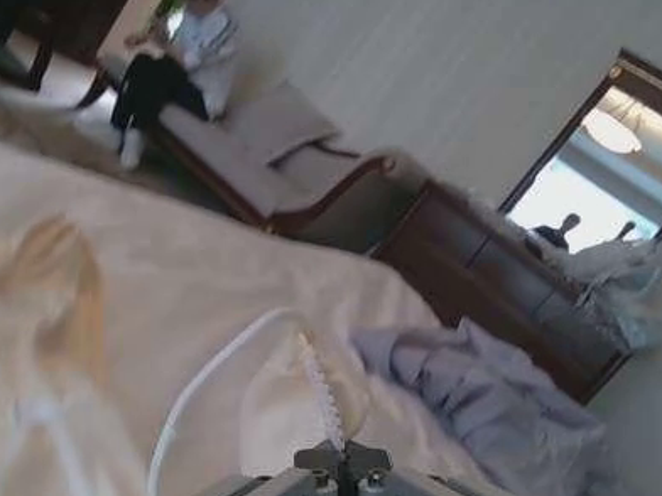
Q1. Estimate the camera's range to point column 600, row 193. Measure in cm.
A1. 321.5 centimeters

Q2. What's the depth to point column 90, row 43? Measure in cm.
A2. 490.9 centimeters

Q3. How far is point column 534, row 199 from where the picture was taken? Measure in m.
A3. 3.328 meters

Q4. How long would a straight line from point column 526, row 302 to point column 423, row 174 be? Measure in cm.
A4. 74.9 centimeters

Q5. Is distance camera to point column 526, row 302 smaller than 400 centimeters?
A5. yes

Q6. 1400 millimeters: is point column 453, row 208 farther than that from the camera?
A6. yes

